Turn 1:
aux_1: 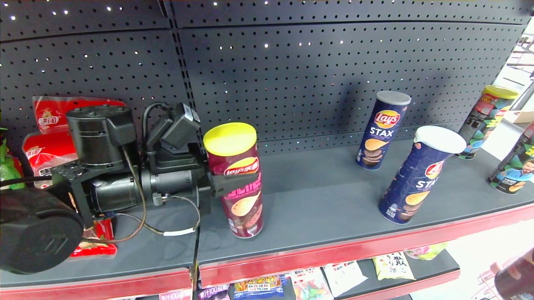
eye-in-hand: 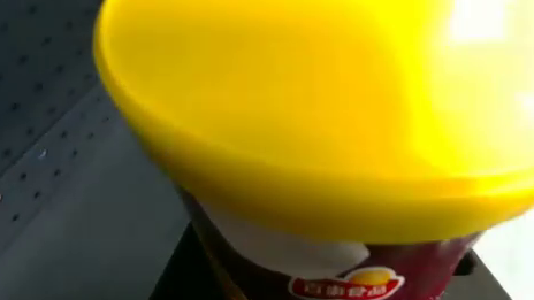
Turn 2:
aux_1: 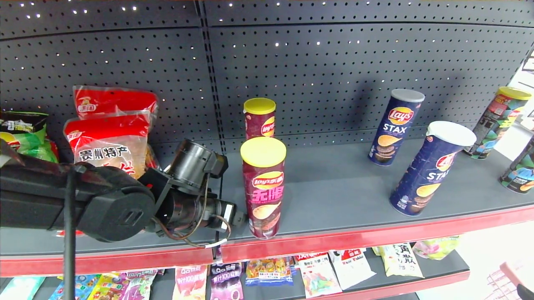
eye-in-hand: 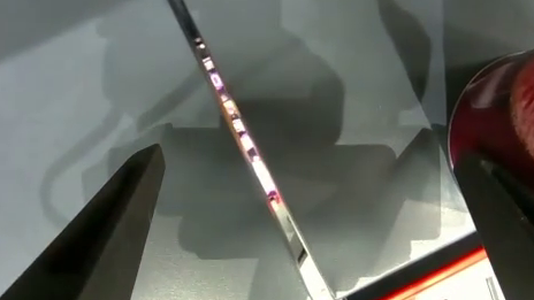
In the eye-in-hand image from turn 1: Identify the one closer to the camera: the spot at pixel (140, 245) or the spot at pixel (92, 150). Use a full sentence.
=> Comparing the spot at pixel (140, 245) and the spot at pixel (92, 150), the smaller distance from the camera belongs to the spot at pixel (140, 245).
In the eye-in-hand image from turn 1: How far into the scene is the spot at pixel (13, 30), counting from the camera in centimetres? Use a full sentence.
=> The range from the camera to the spot at pixel (13, 30) is 28.3cm.
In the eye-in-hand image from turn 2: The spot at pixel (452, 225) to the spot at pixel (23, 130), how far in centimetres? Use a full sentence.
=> The 3D distance between the spot at pixel (452, 225) and the spot at pixel (23, 130) comes to 16.9cm.
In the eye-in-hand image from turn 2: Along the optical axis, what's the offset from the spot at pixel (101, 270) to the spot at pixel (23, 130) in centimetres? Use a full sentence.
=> The distance from the camera to the spot at pixel (23, 130) exceeds that to the spot at pixel (101, 270) by 6.4cm.
